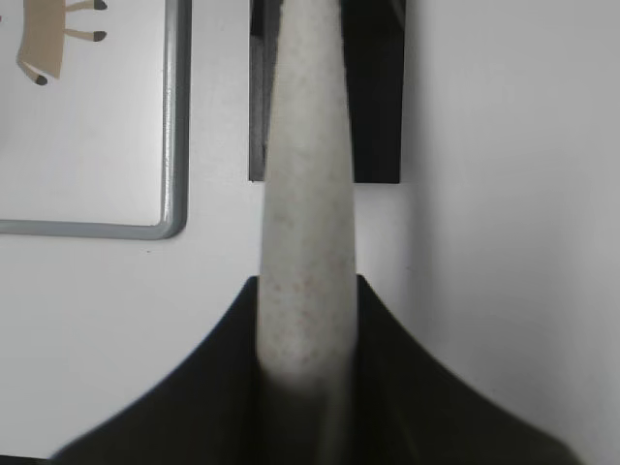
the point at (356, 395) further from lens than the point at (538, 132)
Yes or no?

No

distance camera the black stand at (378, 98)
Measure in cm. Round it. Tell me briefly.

24 cm, roughly.

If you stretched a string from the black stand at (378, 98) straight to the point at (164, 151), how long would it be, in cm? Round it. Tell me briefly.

Estimated: 11 cm.

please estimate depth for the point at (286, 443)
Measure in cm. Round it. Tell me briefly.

Looks like 8 cm.

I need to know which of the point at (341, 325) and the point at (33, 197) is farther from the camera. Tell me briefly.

The point at (33, 197) sits farther back.

